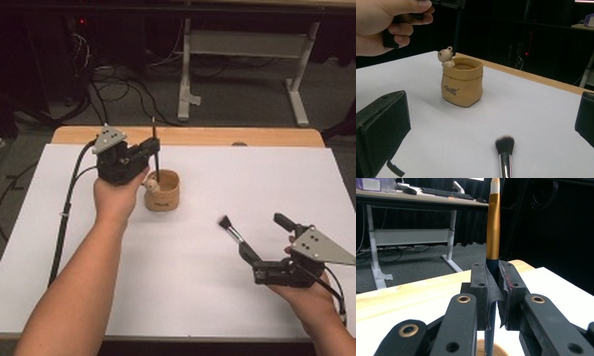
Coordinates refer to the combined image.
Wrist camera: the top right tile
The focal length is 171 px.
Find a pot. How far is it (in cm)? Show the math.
Position in the image: (463, 81)
Edge pixels: (442, 76), (482, 76)
Size in the image = 482 - 442 = 40 px
Actual size ≈ 7.6 cm
Distance from the camera = focal length * actual size / size in the image = 171 * 7.6 / 40 = 32.5 cm
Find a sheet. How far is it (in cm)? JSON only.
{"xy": [452, 139], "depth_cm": 25.4}
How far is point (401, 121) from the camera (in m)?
0.077
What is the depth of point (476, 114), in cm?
31.0
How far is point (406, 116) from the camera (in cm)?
8.2
